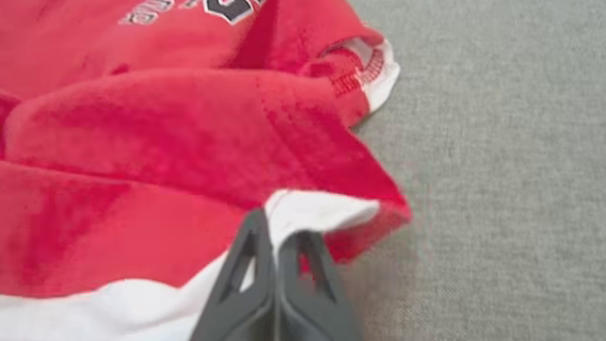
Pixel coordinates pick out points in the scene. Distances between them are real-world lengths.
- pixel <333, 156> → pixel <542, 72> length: 11.5 centimetres
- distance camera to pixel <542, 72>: 20.8 centimetres
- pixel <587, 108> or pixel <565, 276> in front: pixel <565, 276>
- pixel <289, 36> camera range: 21.0 centimetres
